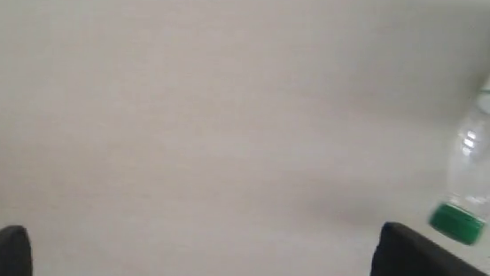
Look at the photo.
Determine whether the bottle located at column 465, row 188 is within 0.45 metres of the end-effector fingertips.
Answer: yes
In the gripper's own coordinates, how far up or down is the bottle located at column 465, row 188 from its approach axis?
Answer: down: 0.080 metres
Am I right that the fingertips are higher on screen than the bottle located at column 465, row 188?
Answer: no
